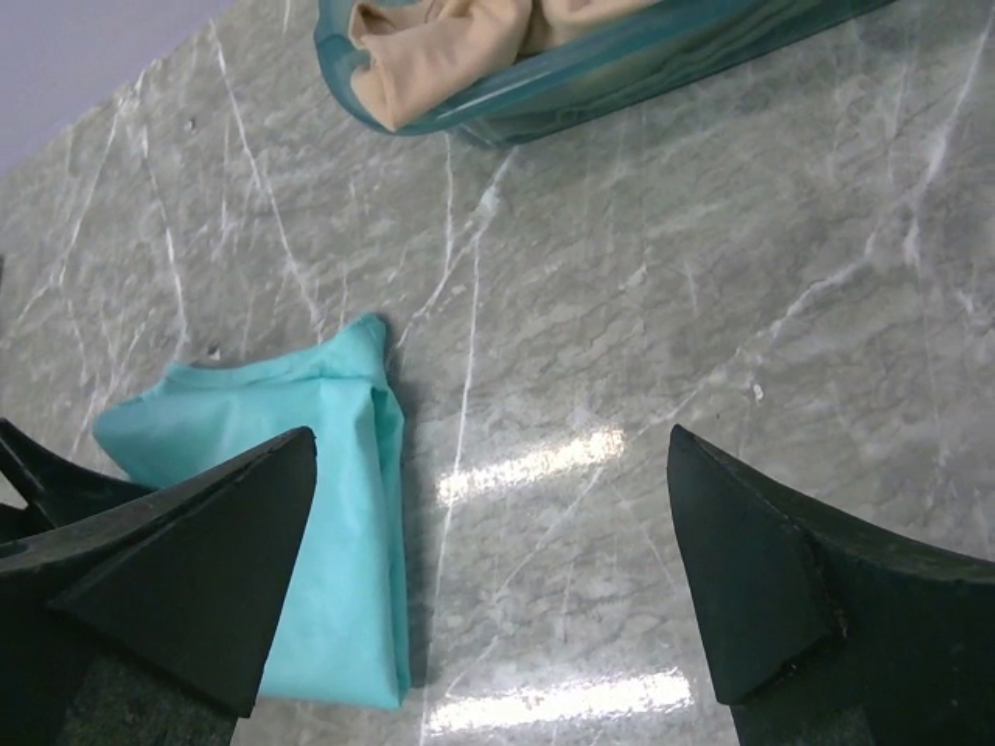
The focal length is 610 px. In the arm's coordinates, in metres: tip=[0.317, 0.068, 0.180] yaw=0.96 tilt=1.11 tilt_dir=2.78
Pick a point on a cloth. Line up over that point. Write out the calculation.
Cloth: pixel (339, 644)
Where the gripper would land: (656, 464)
Gap right in the image ~ -0.166 m
Gap up in the image ~ -0.096 m
Image right, in the arm's axes = (cos(yaw), sin(yaw)) = (cos(0.96), sin(0.96)) = (0.574, 0.819)
Image up, in the arm's axes = (-sin(yaw), cos(yaw)) = (-0.819, 0.574)
Move = gap right * image right + gap up * image up = -0.166 * (0.574, 0.819) + (-0.096) * (-0.819, 0.574) = (-0.017, -0.191) m
Target = tip + move = (0.317, 0.068) + (-0.017, -0.191) = (0.300, -0.123) m
Length of the move = sqrt((-0.017)**2 + (-0.191)**2) = 0.192 m
Lined up before moving (within 0.02 m)? 0.192 >= 0.02, so no
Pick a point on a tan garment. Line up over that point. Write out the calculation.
Tan garment: pixel (429, 47)
Where the gripper would land: (656, 464)
Gap right in the image ~ -0.069 m
Gap up in the image ~ 0.182 m
Image right, in the arm's axes = (cos(yaw), sin(yaw)) = (cos(0.96), sin(0.96)) = (0.574, 0.819)
Image up, in the arm's axes = (-sin(yaw), cos(yaw)) = (-0.819, 0.574)
Move = gap right * image right + gap up * image up = -0.069 * (0.574, 0.819) + 0.182 * (-0.819, 0.574) = (-0.189, 0.048) m
Target = tip + move = (0.317, 0.068) + (-0.189, 0.048) = (0.128, 0.116) m
Length of the move = sqrt((-0.189)**2 + 0.048**2) = 0.195 m
Lined up before moving (within 0.02 m)? 0.195 >= 0.02, so no
